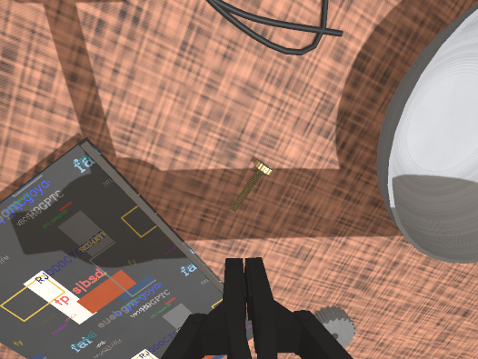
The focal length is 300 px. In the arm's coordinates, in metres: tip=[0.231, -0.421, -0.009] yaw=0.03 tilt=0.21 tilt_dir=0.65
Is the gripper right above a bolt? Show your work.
Bolt: at (251, 184)
Where the gripper would land: (218, 205)
Offset right in the picture ≈ 0.025 m
Offset up in the picture ≈ 0.018 m
Picture right, in the arm's axes = (cos(yaw), sin(yaw)) = (cos(0.03), sin(0.03)) = (1.000, 0.030)
Picture up, in the arm's axes = (-sin(yaw), cos(yaw)) = (-0.030, 1.000)
Move = offset right · picture right + offset up · picture up = 0.025 · (1.000, 0.030) + 0.018 · (-0.030, 1.000) = (0.024, 0.019) m
Target = tip + move = (0.231, -0.421) + (0.024, 0.019) = (0.255, -0.402) m
Distance to move = √(0.024² + 0.019²) = 0.031 m
Lined up (within 0.02 m)? 0.031 ≥ 0.02, so no
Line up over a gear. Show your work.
Gear: at (337, 324)
Where the gripper would land: (218, 205)
Offset right in the picture ≈ 0.110 m
Offset up in the picture ≈ -0.133 m
Picture right, in the arm's axes = (cos(yaw), sin(yaw)) = (cos(0.03), sin(0.03)) = (1.000, 0.030)
Picture up, in the arm's axes = (-sin(yaw), cos(yaw)) = (-0.030, 1.000)
Move = offset right · picture right + offset up · picture up = 0.110 · (1.000, 0.030) + (-0.133) · (-0.030, 1.000) = (0.114, -0.130) m
Target = tip + move = (0.231, -0.421) + (0.114, -0.130) = (0.345, -0.551) m
Distance to move = √(0.114² + (-0.130)²) = 0.173 m
Lined up before moving (within 0.02 m)? 0.173 ≥ 0.02, so no
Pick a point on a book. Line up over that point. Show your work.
Book: at (78, 277)
Where the gripper would land: (218, 205)
Offset right in the picture ≈ -0.105 m
Offset up in the picture ≈ -0.035 m
Picture right, in the arm's axes = (cos(yaw), sin(yaw)) = (cos(0.03), sin(0.03)) = (1.000, 0.030)
Picture up, in the arm's axes = (-sin(yaw), cos(yaw)) = (-0.030, 1.000)
Move = offset right · picture right + offset up · picture up = -0.105 · (1.000, 0.030) + (-0.035) · (-0.030, 1.000) = (-0.104, -0.038) m
Target = tip + move = (0.231, -0.421) + (-0.104, -0.038) = (0.127, -0.459) m
Distance to move = √((-0.104)² + (-0.038)²) = 0.111 m
Lined up before moving (within 0.02 m)? 0.111 ≥ 0.02, so no
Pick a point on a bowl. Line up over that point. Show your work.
Bowl: at (456, 139)
Where the gripper would land: (218, 205)
Offset right in the picture ≈ 0.204 m
Offset up in the picture ≈ 0.040 m
Picture right, in the arm's axes = (cos(yaw), sin(yaw)) = (cos(0.03), sin(0.03)) = (1.000, 0.030)
Picture up, in the arm's axes = (-sin(yaw), cos(yaw)) = (-0.030, 1.000)
Move = offset right · picture right + offset up · picture up = 0.204 · (1.000, 0.030) + 0.040 · (-0.030, 1.000) = (0.203, 0.046) m
Target = tip + move = (0.231, -0.421) + (0.203, 0.046) = (0.434, -0.375) m
Distance to move = √(0.203² + 0.046²) = 0.208 m
Lined up before moving (within 0.02 m)? 0.208 ≥ 0.02, so no
